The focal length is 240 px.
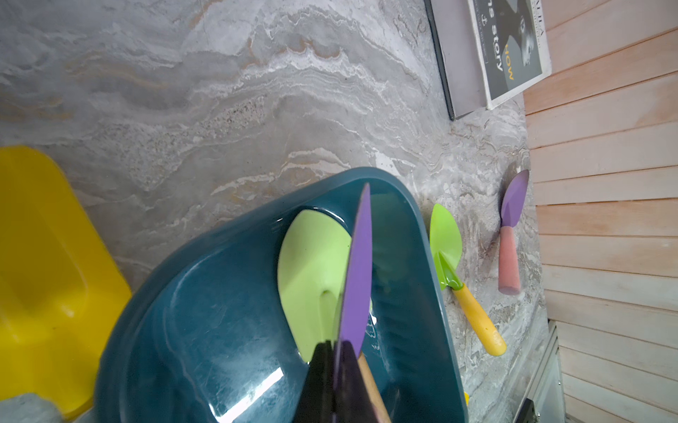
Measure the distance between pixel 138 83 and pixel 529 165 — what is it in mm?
597

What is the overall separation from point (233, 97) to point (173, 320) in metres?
0.13

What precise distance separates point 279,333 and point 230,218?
0.262 feet

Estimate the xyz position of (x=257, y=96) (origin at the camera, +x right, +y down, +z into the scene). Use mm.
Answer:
(-50, -74, 157)

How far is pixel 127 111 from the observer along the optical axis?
119mm

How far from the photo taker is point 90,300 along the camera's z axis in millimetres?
102

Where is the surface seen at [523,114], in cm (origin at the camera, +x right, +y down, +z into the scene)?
(35.7, -18.0, 44.5)

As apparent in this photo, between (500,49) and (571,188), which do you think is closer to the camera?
(500,49)

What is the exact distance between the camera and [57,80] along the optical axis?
0.10 m

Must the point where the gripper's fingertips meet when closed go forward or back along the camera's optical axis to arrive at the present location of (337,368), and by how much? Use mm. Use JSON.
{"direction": "back", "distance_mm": 21}

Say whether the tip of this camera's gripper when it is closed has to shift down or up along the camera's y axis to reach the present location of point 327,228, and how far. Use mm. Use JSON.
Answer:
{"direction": "up", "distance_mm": 42}

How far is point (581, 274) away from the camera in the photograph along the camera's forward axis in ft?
1.69

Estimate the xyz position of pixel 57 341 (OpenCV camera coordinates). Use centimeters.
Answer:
(-11.4, 4.8, 9.8)

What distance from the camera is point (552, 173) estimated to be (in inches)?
19.46

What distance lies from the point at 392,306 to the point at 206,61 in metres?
0.21

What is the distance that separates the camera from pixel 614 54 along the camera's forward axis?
38.9 cm

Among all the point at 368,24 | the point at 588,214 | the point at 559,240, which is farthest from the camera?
the point at 559,240

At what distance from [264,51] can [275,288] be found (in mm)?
150

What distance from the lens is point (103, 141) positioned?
0.11 metres

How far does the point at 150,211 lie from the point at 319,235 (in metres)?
0.10

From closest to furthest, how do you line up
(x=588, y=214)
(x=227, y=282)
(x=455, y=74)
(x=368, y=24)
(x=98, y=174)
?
(x=98, y=174) → (x=227, y=282) → (x=368, y=24) → (x=455, y=74) → (x=588, y=214)

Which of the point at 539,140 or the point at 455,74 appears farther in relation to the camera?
the point at 539,140

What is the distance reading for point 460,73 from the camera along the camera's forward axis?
270 mm

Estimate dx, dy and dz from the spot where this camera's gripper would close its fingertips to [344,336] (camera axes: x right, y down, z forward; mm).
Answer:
(4, -11, -12)

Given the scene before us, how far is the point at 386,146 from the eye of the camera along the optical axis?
230 millimetres

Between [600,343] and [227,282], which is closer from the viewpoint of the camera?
[227,282]

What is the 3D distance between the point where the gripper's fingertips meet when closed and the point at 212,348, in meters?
0.09
